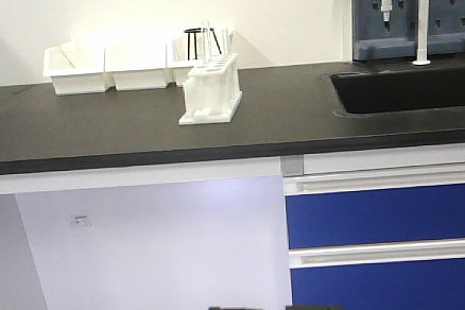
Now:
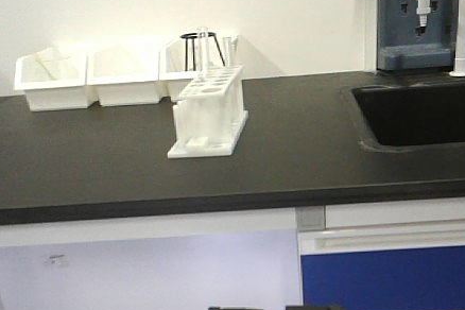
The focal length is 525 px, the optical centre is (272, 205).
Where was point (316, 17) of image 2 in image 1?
[301, 15]
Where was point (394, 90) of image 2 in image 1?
[365, 76]
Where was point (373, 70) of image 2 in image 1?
[349, 61]
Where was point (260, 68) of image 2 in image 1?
[252, 58]
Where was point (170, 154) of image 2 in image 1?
[181, 121]
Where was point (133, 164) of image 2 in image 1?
[151, 128]
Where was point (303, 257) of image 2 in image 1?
[286, 197]
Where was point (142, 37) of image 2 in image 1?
[150, 32]
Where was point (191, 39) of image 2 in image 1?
[193, 34]
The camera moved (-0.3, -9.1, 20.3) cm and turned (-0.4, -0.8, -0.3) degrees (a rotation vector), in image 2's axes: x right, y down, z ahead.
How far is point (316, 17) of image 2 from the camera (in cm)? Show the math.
In image 1: (301, 15)
Lens distortion: small
Without the rotation = (301, 15) rotated by (0.4, 0.8, 0.3) degrees = (309, 11)
Disparity in x = 309 - 316 = -7 px, too small to triangulate
Depth by eye ≈ 129.0 cm
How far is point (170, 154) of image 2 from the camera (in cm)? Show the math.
In image 1: (181, 121)
Lens distortion: small
Without the rotation = (181, 121) rotated by (0.4, 0.8, 0.3) degrees = (189, 117)
Disparity in y = 117 - 154 = -37 px
Pixels from centre = 117 - 205 = -88 px
Depth = (focal length × move down - pixels from centre × move ahead) / disparity = (525 × (-9.1) - (-88) × 20.3) / (-37) = (-4777.5 - (-1786.4)) / (-37) = -2991.1 / (-37) = 80.8 cm
